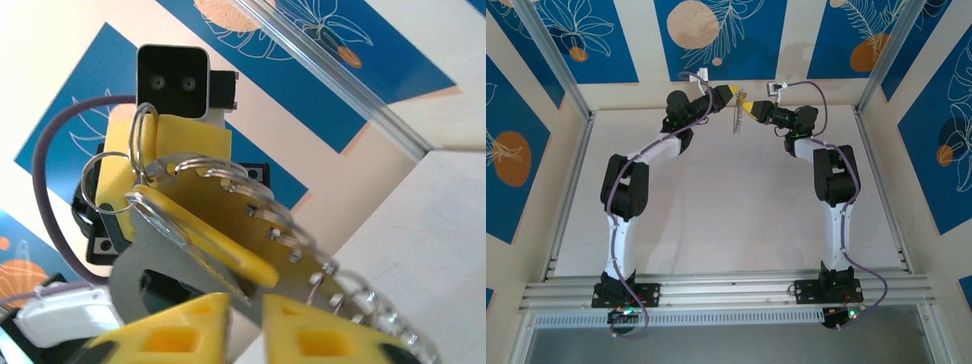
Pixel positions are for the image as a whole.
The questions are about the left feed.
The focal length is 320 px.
How far away from the fingertips is the keys at (x=220, y=241)?
Around 0.021 meters, I'd say.

